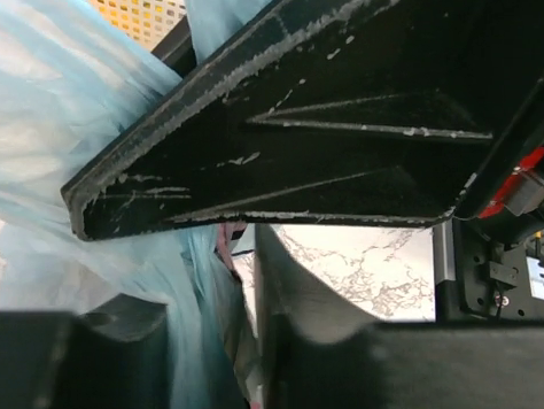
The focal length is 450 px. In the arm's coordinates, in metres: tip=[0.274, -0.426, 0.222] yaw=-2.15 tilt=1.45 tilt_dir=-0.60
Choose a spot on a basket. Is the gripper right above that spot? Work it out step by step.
Basket: at (145, 9)
Spot straight below the gripper: (229, 234)
Gap right in the image ≈ -0.053 m
Gap up in the image ≈ 0.255 m
Image right, in the arm's axes = (cos(yaw), sin(yaw)) = (cos(-2.15), sin(-2.15)) = (-0.547, -0.837)
Image up, in the arm's axes = (-sin(yaw), cos(yaw)) = (0.837, -0.547)
Move = gap right · image right + gap up · image up = -0.053 · (-0.547, -0.837) + 0.255 · (0.837, -0.547) = (0.242, -0.095) m
Goal = tip + move = (0.274, -0.426) + (0.242, -0.095) = (0.516, -0.521) m
Length of the move = √(0.242² + (-0.095)²) = 0.260 m
Lined up (within 0.02 m)? 0.260 ≥ 0.02, so no
